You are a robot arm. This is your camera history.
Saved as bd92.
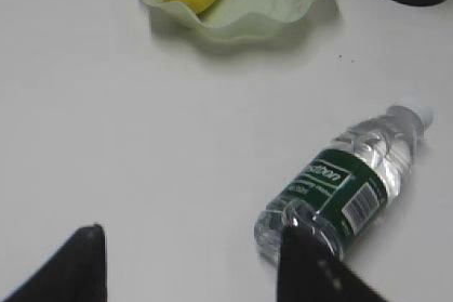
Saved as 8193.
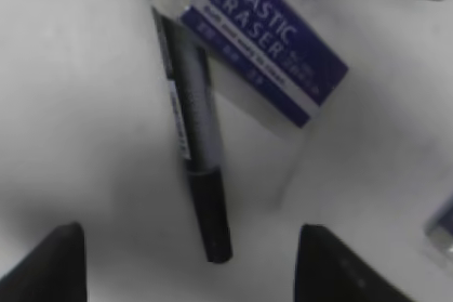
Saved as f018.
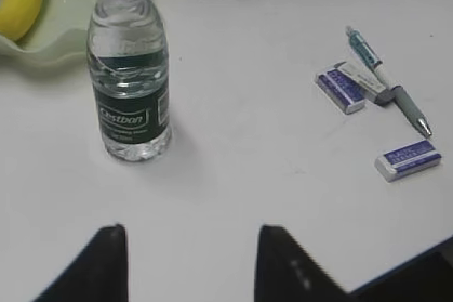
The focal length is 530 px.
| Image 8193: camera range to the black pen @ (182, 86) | 13.1 cm |
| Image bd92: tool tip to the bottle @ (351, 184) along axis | 21.6 cm |
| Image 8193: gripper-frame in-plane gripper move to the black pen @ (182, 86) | Left: 0.2 cm, up: 3.7 cm |
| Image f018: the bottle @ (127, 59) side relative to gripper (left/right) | Left |
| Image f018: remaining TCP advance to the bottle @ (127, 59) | 24.9 cm |
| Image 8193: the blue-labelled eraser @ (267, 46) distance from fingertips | 5.5 cm |
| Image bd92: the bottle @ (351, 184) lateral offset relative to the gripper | Right: 11.0 cm |
